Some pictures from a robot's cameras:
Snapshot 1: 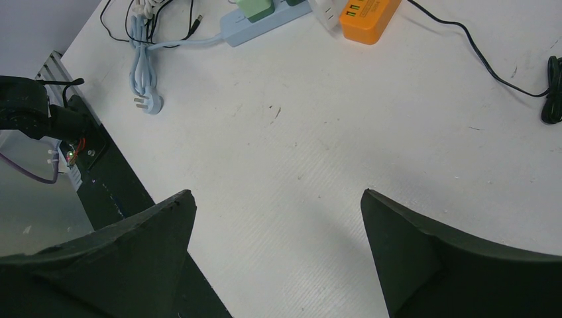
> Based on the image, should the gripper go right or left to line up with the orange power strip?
right
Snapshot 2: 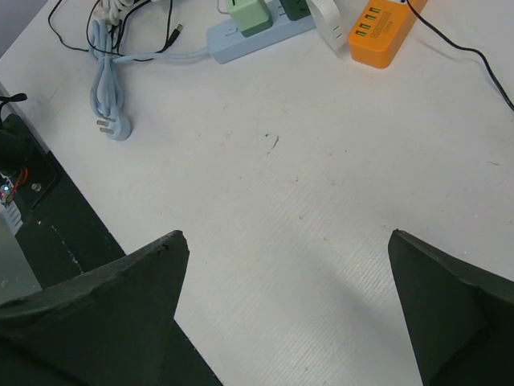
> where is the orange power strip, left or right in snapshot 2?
right
